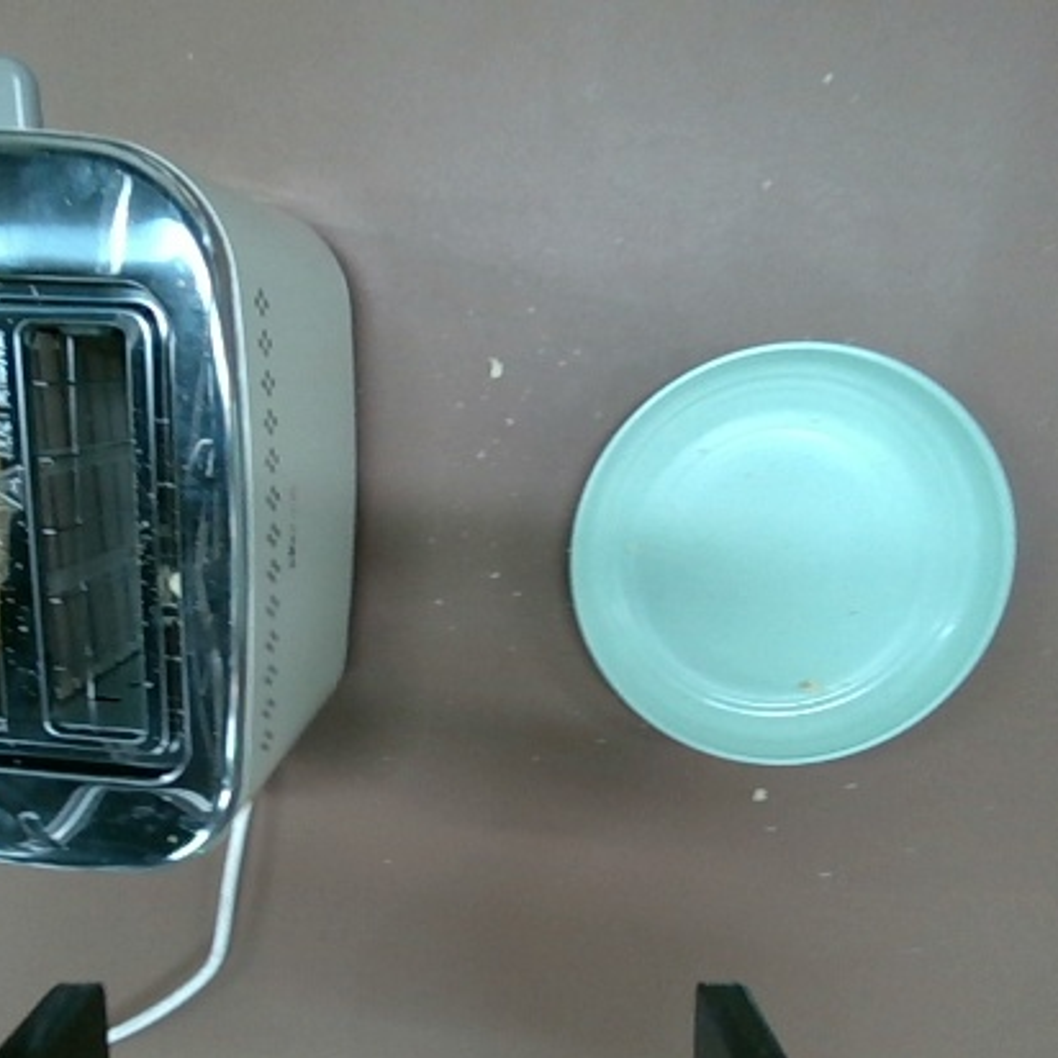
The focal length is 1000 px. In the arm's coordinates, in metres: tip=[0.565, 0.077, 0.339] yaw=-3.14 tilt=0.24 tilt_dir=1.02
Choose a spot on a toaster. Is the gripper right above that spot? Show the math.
Toaster: pixel (62, 489)
Spot straight below the gripper: (536, 550)
Offset right in the picture ≈ -0.154 m
Offset up in the picture ≈ 0.055 m
Picture right, in the arm's axes = (cos(yaw), sin(yaw)) = (cos(-3.14), sin(-3.14)) = (-1.000, -0.002)
Picture up, in the arm's axes = (-sin(yaw), cos(yaw)) = (0.002, -1.000)
Move = offset right * picture right + offset up * picture up = -0.154 * (-1.000, -0.002) + 0.055 * (0.002, -1.000) = (0.154, -0.055) m
New position = tip + move = (0.565, 0.077) + (0.154, -0.055) = (0.719, 0.022) m
Length of the move = sqrt(0.154^2 + (-0.055)^2) = 0.164 m
Lined up (within 0.02 m)? 0.164 >= 0.02, so no
